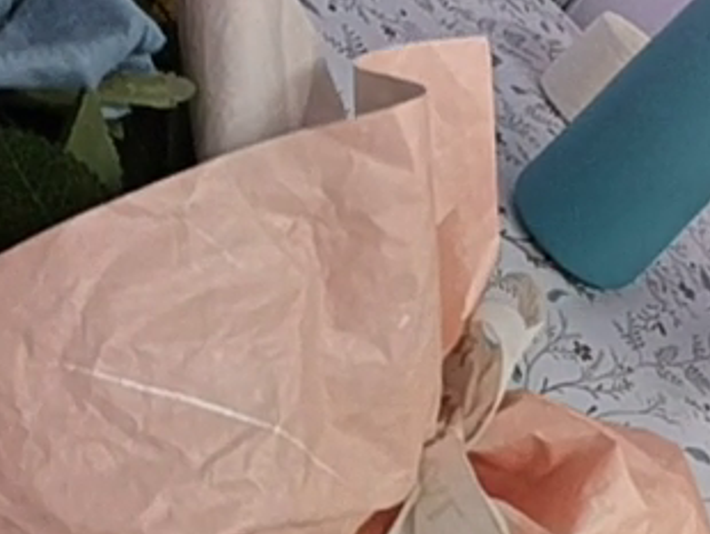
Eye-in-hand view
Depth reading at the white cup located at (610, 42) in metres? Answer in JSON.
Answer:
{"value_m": 0.583}
